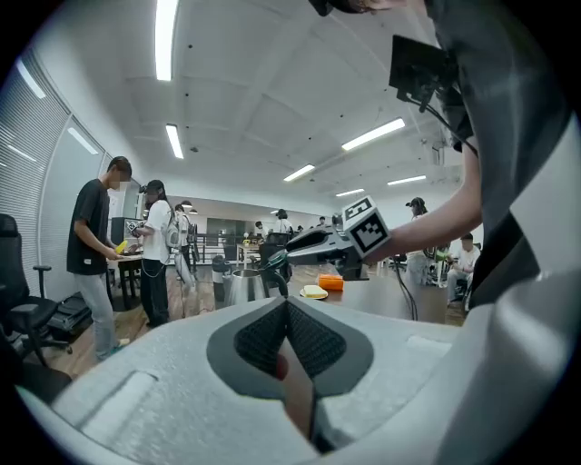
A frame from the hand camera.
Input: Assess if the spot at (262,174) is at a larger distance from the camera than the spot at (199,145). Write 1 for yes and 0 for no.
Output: 1
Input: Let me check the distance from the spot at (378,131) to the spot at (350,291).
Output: 256 centimetres.
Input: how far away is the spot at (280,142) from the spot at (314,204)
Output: 335 centimetres.
